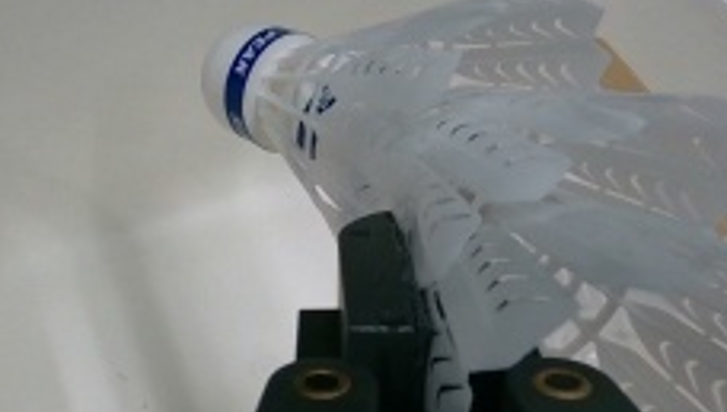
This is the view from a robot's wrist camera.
Q: Estimate the distance between the camera and the white shuttlecock at 495,148.
A: 12.1 centimeters
Q: Estimate the distance between the camera and point 712,410.
A: 9.8 centimeters
Q: Estimate the distance between the camera and point 298,298.
A: 27.6 centimeters
Q: Estimate the distance between the camera and point 46,394.
A: 23.3 centimeters
Q: Estimate the distance between the camera and point 725,78.
A: 20.2 centimeters
Q: Estimate the distance between the camera and point 192,186.
A: 27.8 centimeters
Q: Guess how far point 129,311 is from the lens.
A: 25.6 centimeters
